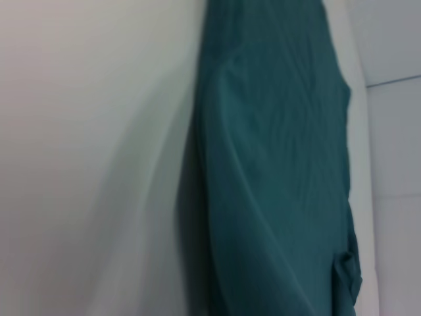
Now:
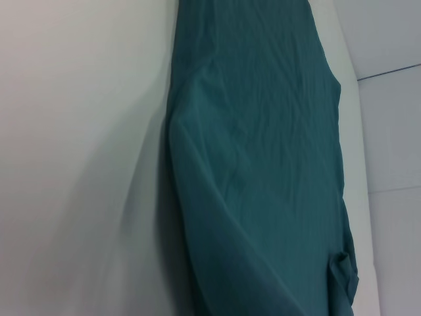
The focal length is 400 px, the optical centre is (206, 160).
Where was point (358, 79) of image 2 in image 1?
[367, 86]
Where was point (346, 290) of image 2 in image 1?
[350, 290]
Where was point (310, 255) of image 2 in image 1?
[317, 252]
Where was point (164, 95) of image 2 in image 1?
[192, 84]
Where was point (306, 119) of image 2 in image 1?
[317, 120]
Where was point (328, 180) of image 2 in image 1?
[336, 182]
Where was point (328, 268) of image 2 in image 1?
[333, 267]
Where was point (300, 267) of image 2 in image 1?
[307, 263]
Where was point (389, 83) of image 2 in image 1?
[398, 91]
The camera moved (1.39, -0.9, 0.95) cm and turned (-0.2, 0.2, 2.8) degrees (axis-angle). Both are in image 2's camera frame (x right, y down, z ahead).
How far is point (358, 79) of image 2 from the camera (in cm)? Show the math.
Same point in image 1: (367, 86)
Lens distortion: small
Corrected for the turn = (367, 86) rotated by (0.2, -0.2, -2.8) degrees = (362, 77)
Disparity in x = 362 - 358 = 4 px, too small to triangulate
Depth by eye ~ 121.7 cm
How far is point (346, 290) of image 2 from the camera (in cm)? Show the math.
Same point in image 1: (350, 290)
Lens distortion: small
Corrected for the turn = (350, 290) rotated by (0.2, -0.2, -2.8) degrees = (354, 281)
Disparity in y = 281 - 290 = -9 px, too small to triangulate
Depth by eye ~ 54.7 cm
